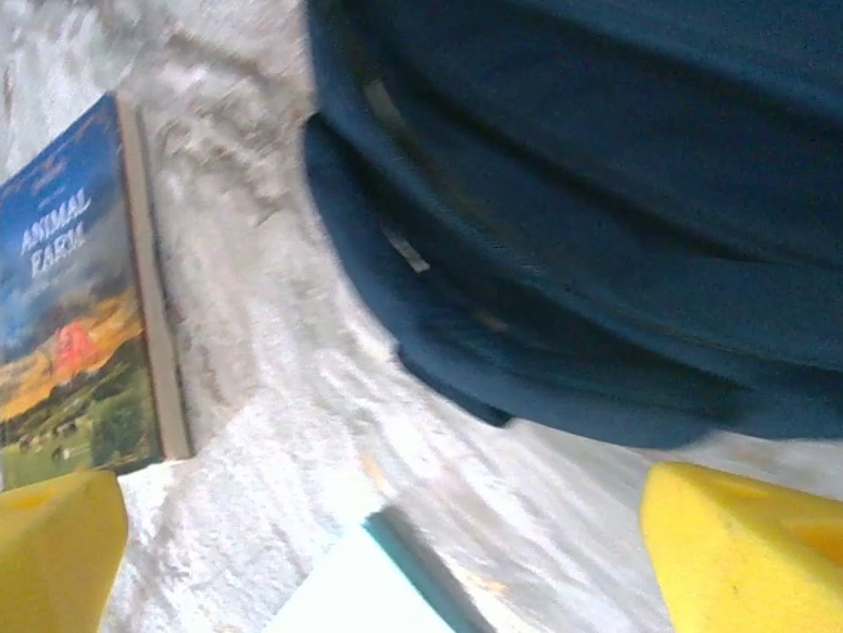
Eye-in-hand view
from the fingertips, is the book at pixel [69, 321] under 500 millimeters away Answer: yes
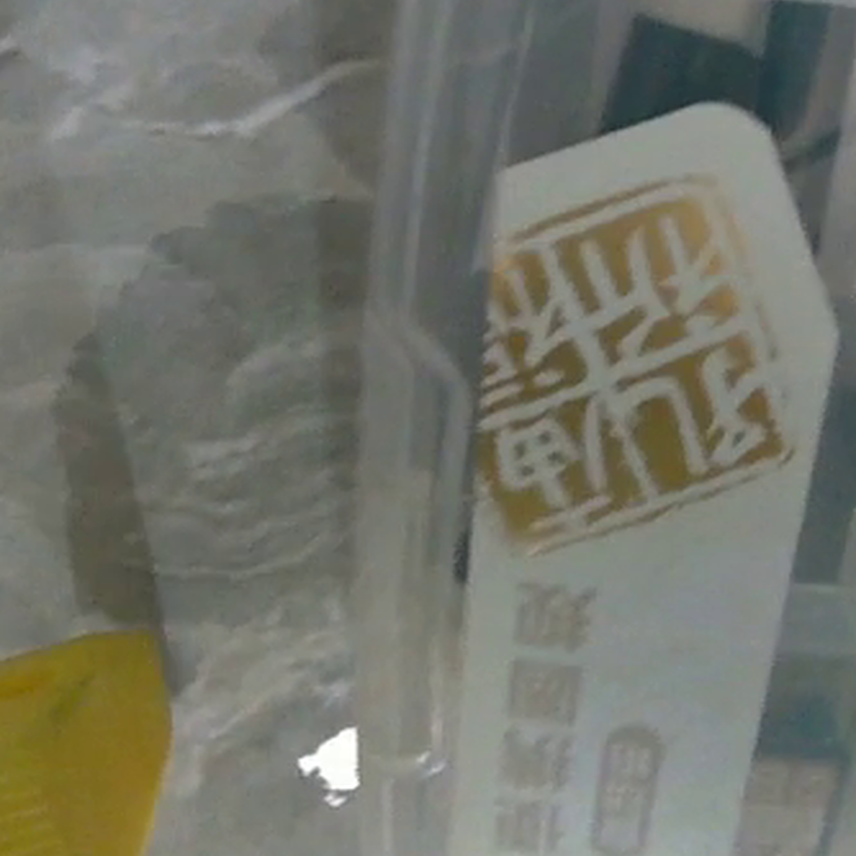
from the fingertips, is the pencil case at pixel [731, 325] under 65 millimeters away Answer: yes
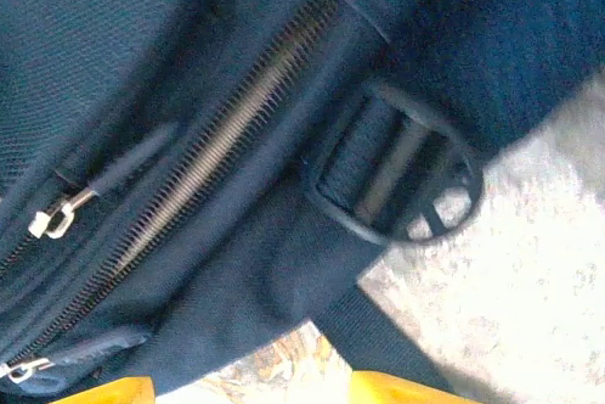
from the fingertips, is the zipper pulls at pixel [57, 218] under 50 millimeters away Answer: no
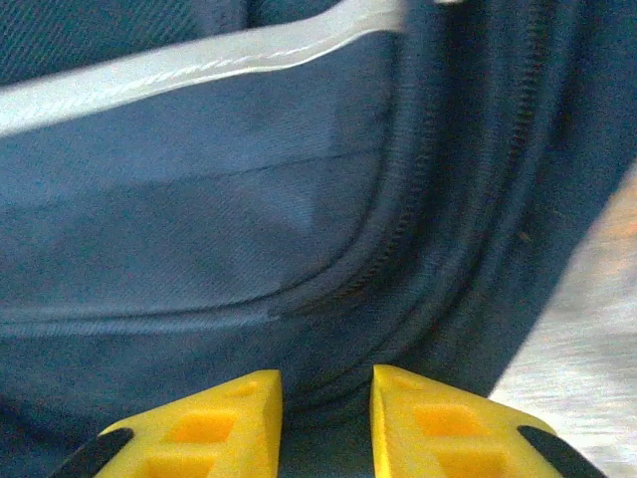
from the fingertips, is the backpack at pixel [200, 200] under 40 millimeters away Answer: no
